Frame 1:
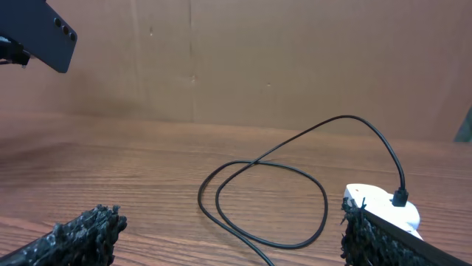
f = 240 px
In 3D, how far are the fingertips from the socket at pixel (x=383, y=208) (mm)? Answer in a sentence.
The separation between the fingertips and the socket at pixel (x=383, y=208) measures 268 millimetres.
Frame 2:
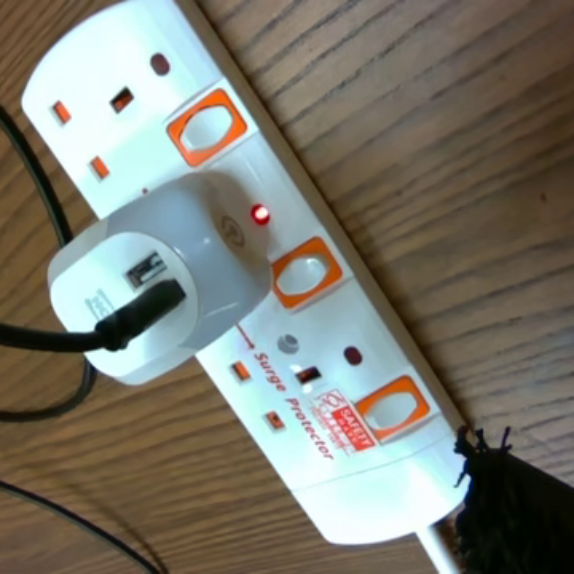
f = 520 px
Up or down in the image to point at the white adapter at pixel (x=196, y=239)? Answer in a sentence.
Judging by the wrist camera, the tool tip reaches alignment with the white adapter at pixel (x=196, y=239) by moving up.
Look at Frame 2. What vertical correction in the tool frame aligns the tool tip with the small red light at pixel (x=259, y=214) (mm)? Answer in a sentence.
The vertical component of the small red light at pixel (x=259, y=214)'s offset from the gripper axis, in the wrist image, is 24 millimetres up.
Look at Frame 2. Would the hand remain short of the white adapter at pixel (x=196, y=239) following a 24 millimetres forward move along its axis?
yes
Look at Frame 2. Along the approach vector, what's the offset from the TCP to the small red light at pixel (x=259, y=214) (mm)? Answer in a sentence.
The gripper's remaining advance to be level with the small red light at pixel (x=259, y=214) is 84 millimetres.
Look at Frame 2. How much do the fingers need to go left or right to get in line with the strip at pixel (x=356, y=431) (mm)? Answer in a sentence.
The off-center distance of the strip at pixel (x=356, y=431) from the gripper centerline is 45 millimetres right.
